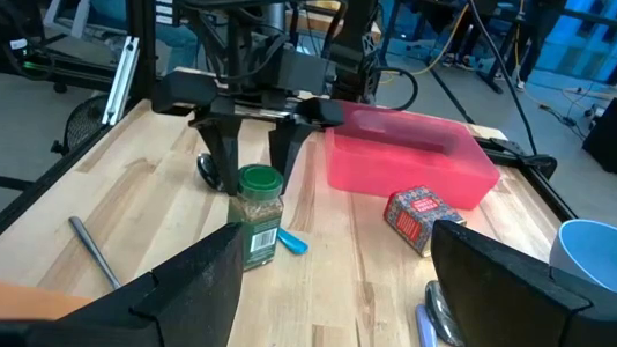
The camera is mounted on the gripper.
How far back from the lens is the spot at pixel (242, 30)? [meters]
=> The depth is 0.341 m.
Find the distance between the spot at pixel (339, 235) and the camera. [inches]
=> It's roughly 18.5 in from the lens.
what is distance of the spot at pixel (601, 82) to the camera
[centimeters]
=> 462.3 cm.
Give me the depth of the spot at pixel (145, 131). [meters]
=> About 0.583 m from the camera.
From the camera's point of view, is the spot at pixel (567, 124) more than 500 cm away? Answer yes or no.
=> No
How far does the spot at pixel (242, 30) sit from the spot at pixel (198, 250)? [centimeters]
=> Straight line: 29.5 cm.
